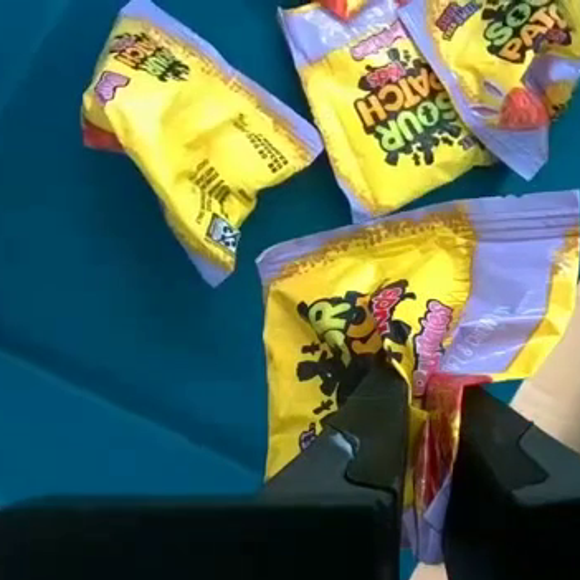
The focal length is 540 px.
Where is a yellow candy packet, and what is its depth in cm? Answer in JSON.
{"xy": [404, 147], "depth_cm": 19.4}
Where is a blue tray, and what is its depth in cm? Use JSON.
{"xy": [55, 364], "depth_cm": 18.9}
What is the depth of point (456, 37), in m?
0.192
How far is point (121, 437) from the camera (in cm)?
19.5
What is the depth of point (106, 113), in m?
0.152
